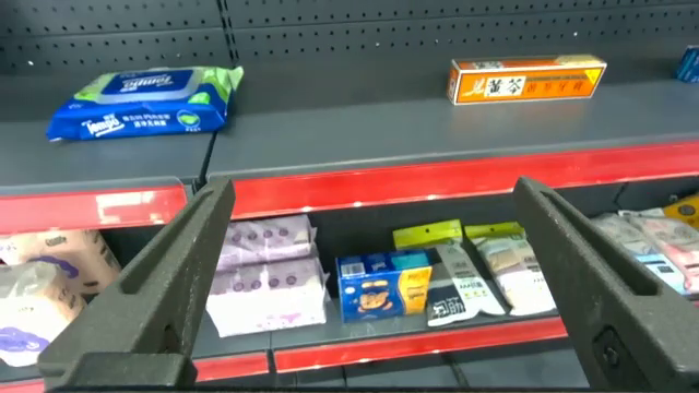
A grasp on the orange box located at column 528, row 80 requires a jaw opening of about 51 millimeters.
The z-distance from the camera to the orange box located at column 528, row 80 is 452 millimeters.
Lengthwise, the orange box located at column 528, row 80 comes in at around 194 millimeters.
